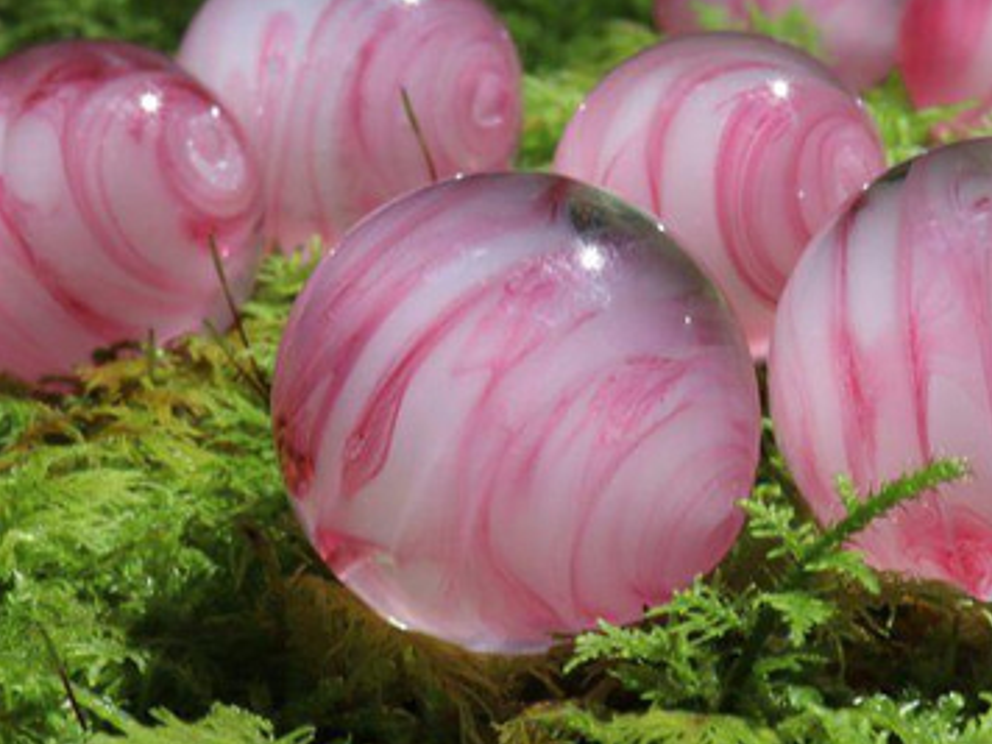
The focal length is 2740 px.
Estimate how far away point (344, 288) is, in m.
0.092
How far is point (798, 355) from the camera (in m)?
0.094
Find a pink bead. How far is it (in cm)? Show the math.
Pixel: (516, 413)
Endpoints: (288, 324), (739, 497)
Size in pixels = √((739 − 288)² + (497 − 324)²) = 483 px
Real size ≈ 1.6 cm
Depth = focal length × real size / size in pixels = 2740 × 1.6 / 483 = 9.1 cm
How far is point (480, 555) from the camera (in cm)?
9.0
